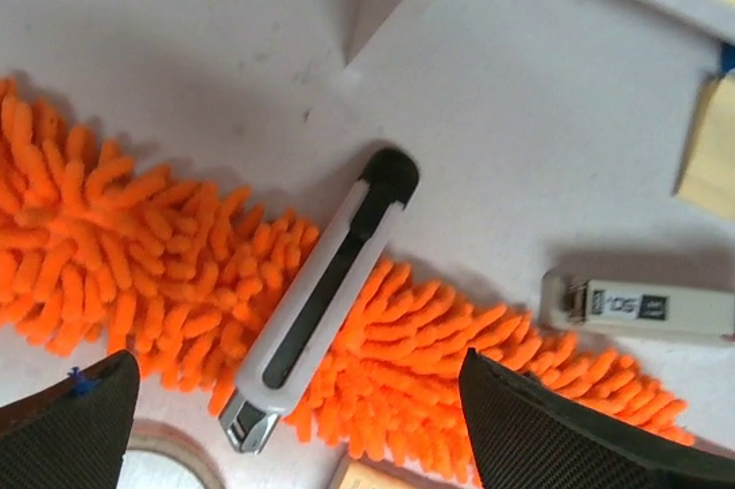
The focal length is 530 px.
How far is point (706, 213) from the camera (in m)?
0.330
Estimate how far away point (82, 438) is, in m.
0.112
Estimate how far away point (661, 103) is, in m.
0.320
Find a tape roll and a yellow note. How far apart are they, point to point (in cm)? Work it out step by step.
Tape roll: at (161, 442), depth ≈ 24.4 cm
Yellow note: at (706, 186), depth ≈ 32.5 cm
Difference across the image ≈ 34.4 cm
Depth difference = 32.5 - 24.4 = 8.1 cm
Straight-line distance = sqrt(difference across the image^2 + depth difference^2) = sqrt(34.4^2 + 8.1^2) = 35.3 cm
